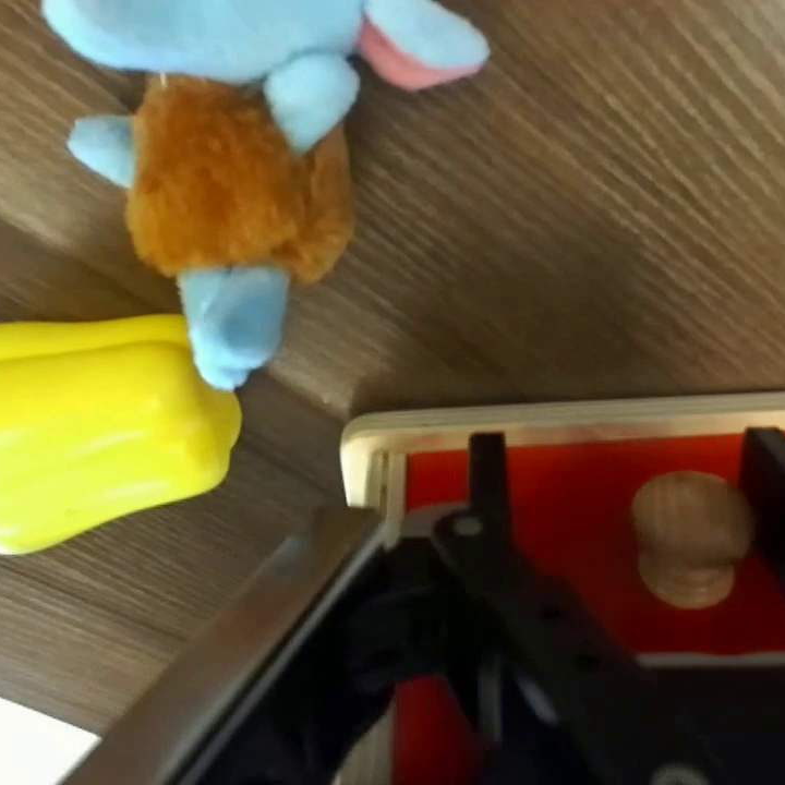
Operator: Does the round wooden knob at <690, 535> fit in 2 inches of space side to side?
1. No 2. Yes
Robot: 2.
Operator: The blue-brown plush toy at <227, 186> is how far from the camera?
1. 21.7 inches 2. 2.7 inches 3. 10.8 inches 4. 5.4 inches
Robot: 4.
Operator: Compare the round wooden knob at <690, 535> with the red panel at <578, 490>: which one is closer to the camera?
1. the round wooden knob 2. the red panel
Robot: 1.
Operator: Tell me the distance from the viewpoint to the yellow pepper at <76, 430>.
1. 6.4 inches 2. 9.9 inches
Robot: 1.
